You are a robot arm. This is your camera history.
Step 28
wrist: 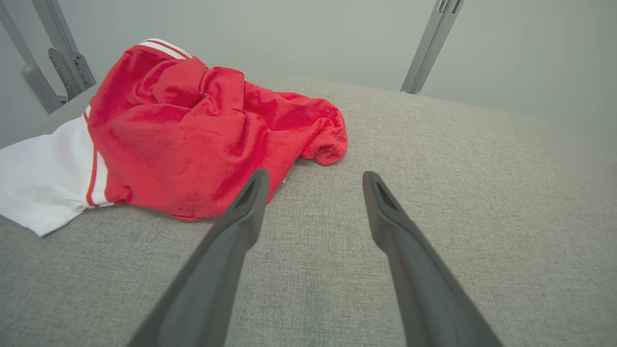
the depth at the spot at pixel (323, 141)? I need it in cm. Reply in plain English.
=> Roughly 22 centimeters from the viewpoint.
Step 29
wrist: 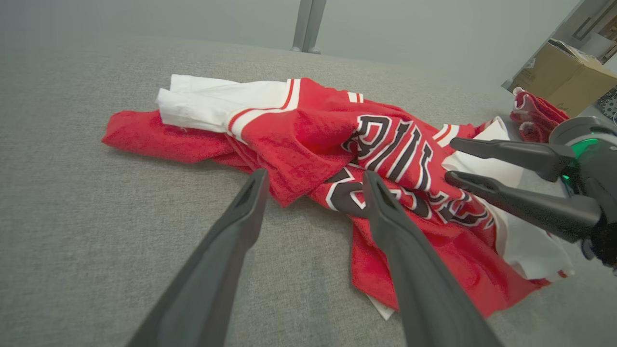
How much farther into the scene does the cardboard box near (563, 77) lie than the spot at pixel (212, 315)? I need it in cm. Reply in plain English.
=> 76 centimeters behind.
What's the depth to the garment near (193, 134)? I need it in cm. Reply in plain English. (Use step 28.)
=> About 17 centimeters.
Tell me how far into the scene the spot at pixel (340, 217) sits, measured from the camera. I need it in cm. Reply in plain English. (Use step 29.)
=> Depth: 17 centimeters.
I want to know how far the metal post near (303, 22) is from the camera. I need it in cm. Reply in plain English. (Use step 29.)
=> Somewhere near 56 centimeters.
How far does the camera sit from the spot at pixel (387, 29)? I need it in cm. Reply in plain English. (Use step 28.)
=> 54 centimeters, roughly.
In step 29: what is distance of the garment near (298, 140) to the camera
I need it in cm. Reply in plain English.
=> Close to 15 centimeters.
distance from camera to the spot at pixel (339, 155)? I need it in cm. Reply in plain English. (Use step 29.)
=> Depth: 17 centimeters.
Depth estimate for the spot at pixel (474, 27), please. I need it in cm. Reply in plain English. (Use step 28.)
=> It's about 55 centimeters away.
